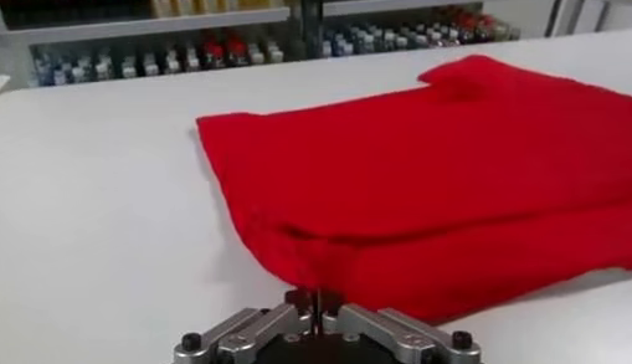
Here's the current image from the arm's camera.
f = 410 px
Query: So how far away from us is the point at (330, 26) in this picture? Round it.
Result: around 168 centimetres
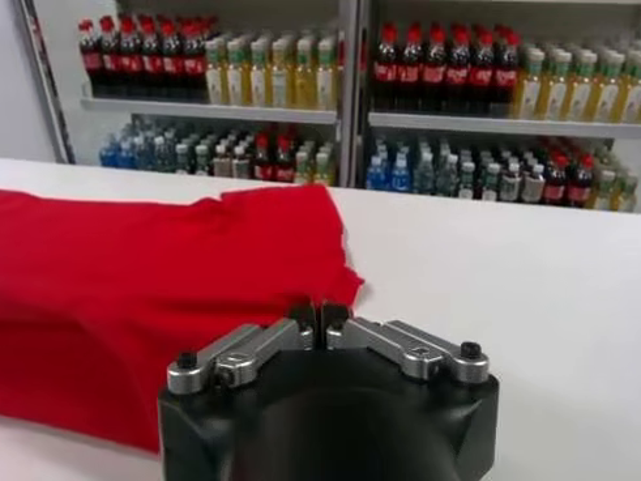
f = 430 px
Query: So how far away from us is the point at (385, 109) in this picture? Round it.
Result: around 136 centimetres
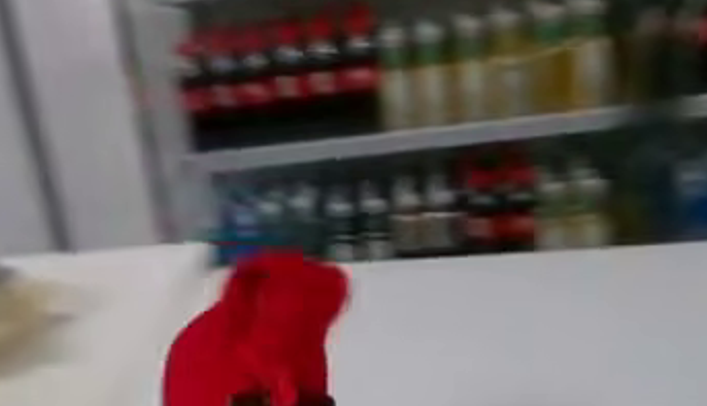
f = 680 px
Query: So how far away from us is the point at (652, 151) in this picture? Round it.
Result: around 134 centimetres
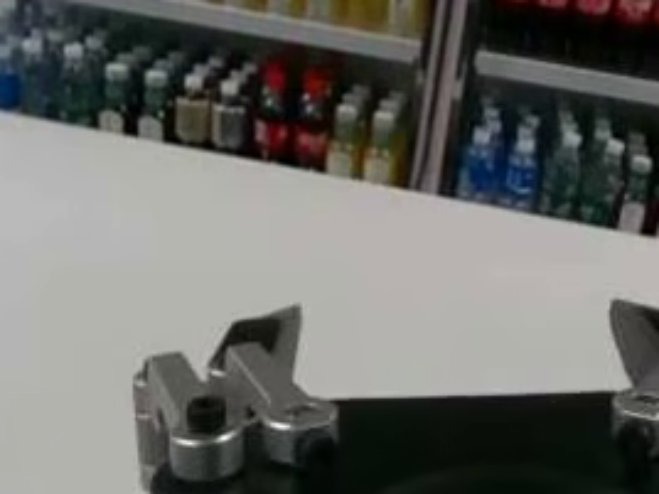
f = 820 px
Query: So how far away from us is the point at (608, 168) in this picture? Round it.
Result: around 142 centimetres
